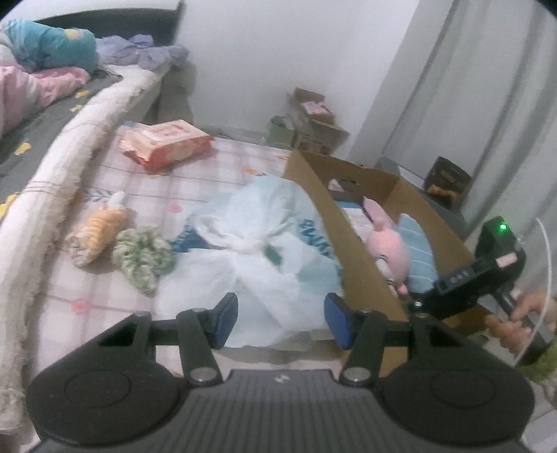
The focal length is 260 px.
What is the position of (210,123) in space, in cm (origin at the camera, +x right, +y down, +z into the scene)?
(-56.8, -89.4, 184.8)

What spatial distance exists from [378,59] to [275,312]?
181.4 centimetres

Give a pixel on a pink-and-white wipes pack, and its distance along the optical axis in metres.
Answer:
(167,142), 0.446 metres

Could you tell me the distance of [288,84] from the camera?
177.1 cm

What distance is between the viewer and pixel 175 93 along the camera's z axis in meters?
1.591

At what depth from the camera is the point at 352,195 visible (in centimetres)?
54.1

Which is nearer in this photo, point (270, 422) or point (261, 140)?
point (270, 422)

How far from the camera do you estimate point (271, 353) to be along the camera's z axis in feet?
0.904

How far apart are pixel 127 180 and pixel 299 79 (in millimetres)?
1809

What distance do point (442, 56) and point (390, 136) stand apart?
0.754m

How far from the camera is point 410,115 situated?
151.1 centimetres

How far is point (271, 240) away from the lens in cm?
25.8

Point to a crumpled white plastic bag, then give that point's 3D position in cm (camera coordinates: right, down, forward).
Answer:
(257, 243), at (-2.5, 0.5, 25.4)

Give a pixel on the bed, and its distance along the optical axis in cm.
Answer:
[147,195], 39.4 cm

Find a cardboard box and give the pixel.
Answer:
(352, 243)

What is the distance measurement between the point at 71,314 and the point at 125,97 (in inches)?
26.33

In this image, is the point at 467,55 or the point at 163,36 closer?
the point at 467,55

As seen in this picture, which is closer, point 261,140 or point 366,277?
point 366,277

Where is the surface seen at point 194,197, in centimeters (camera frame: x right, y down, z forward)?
(-15.5, -7.2, 43.2)

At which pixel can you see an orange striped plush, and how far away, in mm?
[97,229], 257 mm

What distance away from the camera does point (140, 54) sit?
3.300 ft

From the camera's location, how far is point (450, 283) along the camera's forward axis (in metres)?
0.230
